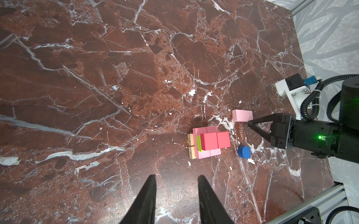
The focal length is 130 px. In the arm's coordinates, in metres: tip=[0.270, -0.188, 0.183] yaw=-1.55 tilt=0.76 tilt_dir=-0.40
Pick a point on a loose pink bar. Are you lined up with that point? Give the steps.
Loose pink bar: pixel (242, 115)
Spot straight below the gripper: (145, 158)
Offset right in the picture: about 0.253 m
Offset up in the picture: about 0.092 m
Picture right, in the arm's axes = (cos(yaw), sin(yaw)) = (cos(-1.55), sin(-1.55)) = (0.021, -1.000)
Picture up, in the arm's axes = (-sin(yaw), cos(yaw)) = (1.000, 0.021)
Move = offset right * picture right + offset up * picture up = 0.253 * (0.021, -1.000) + 0.092 * (1.000, 0.021) = (0.097, -0.251) m
Target = tip + move = (0.270, -0.188) + (0.097, -0.251) = (0.367, -0.439) m
Distance to move = sqrt(0.097^2 + (-0.251)^2) = 0.269 m
Lined up (within 0.02 m)? 0.269 >= 0.02, so no
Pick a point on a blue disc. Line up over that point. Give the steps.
Blue disc: pixel (244, 152)
Spot straight below the gripper: (145, 158)
Offset right in the picture: about 0.247 m
Offset up in the picture: about 0.002 m
Picture right, in the arm's axes = (cos(yaw), sin(yaw)) = (cos(-1.55), sin(-1.55)) = (0.021, -1.000)
Picture up, in the arm's axes = (-sin(yaw), cos(yaw)) = (1.000, 0.021)
Move = offset right * picture right + offset up * picture up = 0.247 * (0.021, -1.000) + 0.002 * (1.000, 0.021) = (0.007, -0.247) m
Target = tip + move = (0.270, -0.188) + (0.007, -0.247) = (0.277, -0.435) m
Distance to move = sqrt(0.007^2 + (-0.247)^2) = 0.247 m
Already lined up (within 0.02 m)? 0.247 >= 0.02, so no
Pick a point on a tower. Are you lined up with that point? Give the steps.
Tower: pixel (208, 143)
Spot straight below the gripper: (145, 158)
Offset right in the picture: about 0.109 m
Offset up in the picture: about 0.026 m
Picture right, in the arm's axes = (cos(yaw), sin(yaw)) = (cos(-1.55), sin(-1.55)) = (0.021, -1.000)
Picture up, in the arm's axes = (-sin(yaw), cos(yaw)) = (1.000, 0.021)
Move = offset right * picture right + offset up * picture up = 0.109 * (0.021, -1.000) + 0.026 * (1.000, 0.021) = (0.028, -0.108) m
Target = tip + move = (0.270, -0.188) + (0.028, -0.108) = (0.298, -0.296) m
Distance to move = sqrt(0.028^2 + (-0.108)^2) = 0.112 m
Lined up (within 0.02 m)? 0.112 >= 0.02, so no
